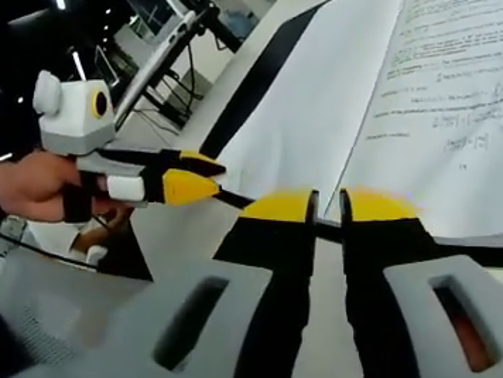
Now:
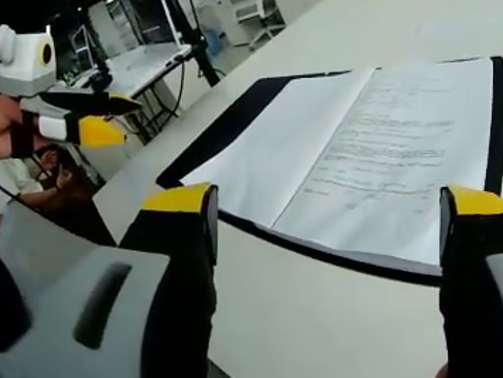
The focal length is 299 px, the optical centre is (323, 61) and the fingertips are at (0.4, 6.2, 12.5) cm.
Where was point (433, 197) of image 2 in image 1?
out of view
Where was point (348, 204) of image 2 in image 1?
[451, 141]
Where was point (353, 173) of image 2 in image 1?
[442, 86]
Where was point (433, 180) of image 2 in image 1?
out of view
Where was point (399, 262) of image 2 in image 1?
out of view
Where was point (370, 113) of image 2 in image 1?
out of view
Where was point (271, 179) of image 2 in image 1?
[316, 134]
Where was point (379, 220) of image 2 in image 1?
out of view
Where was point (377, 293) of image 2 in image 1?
out of view
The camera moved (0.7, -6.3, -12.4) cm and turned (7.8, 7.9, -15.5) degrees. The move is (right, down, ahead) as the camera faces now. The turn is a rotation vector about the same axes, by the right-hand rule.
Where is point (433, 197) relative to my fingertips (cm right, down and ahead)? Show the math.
Same point in image 1: out of view, so can't triangulate
Depth ≈ 22.5 cm
Right of the camera ≈ 9.4 cm
Down from the camera ≈ 11.7 cm
From the fingertips = (right, down, depth) - fingertips = (9.4, 11.7, 22.5) - (0.4, 6.2, 12.5) = (9.0, 5.5, 10.0) cm
Between the fingers? no
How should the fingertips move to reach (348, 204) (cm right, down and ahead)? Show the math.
Same point in image 1: (451, 141)
Lens distortion: too large to triangulate
Depth ≈ 25.5 cm
Right of the camera ≈ 2.3 cm
Down from the camera ≈ 13.3 cm
From the fingertips = (right, down, depth) - fingertips = (2.3, 13.3, 25.5) - (0.4, 6.2, 12.5) = (1.9, 7.1, 13.0) cm
Between the fingers? no
